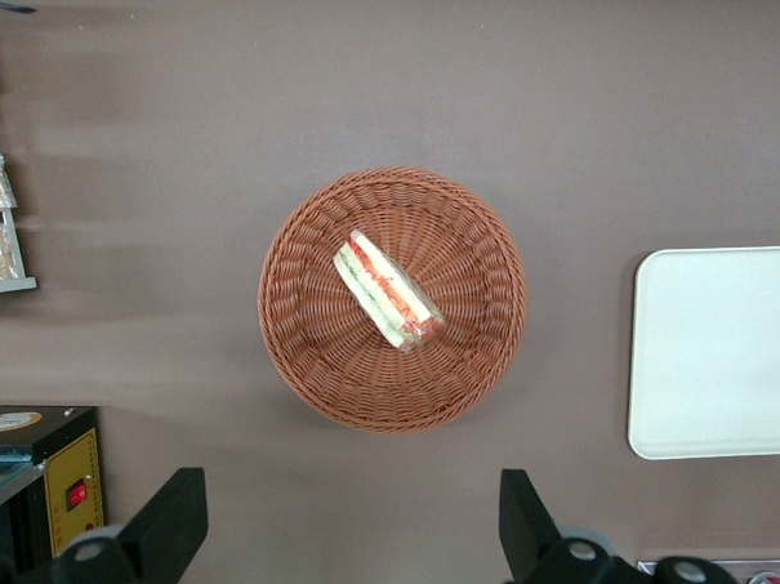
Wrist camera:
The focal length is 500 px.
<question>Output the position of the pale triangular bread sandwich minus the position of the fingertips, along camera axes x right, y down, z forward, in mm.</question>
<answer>(7, -76, 335)</answer>
